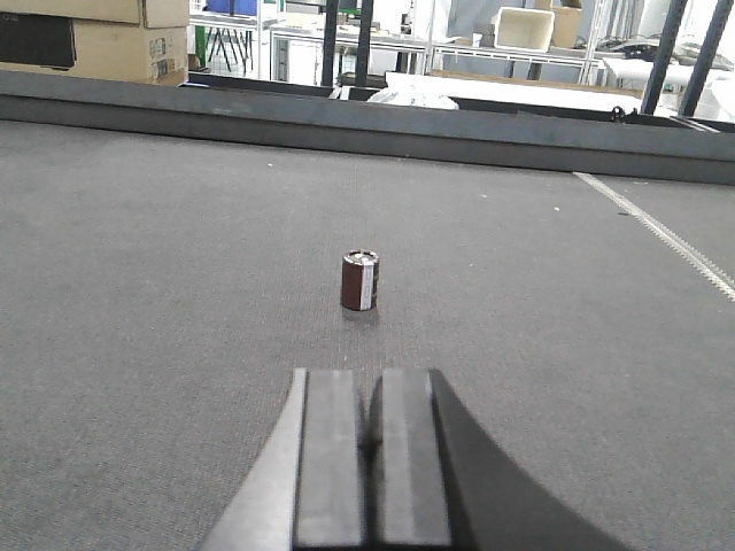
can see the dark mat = True
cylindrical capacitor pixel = [362, 281]
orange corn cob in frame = False
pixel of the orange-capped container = No orange-capped container visible
